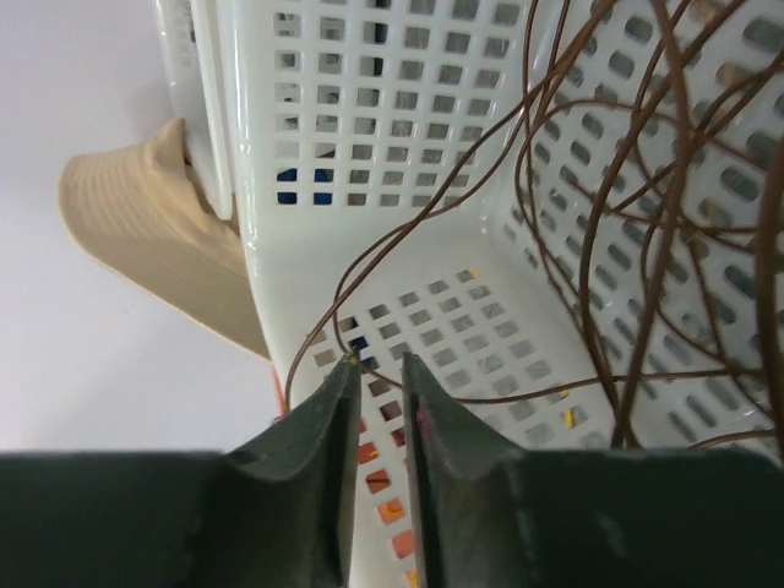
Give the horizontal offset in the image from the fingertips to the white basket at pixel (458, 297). Right 1.2 in
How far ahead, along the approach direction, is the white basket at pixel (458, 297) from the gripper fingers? Approx. 1.9 in
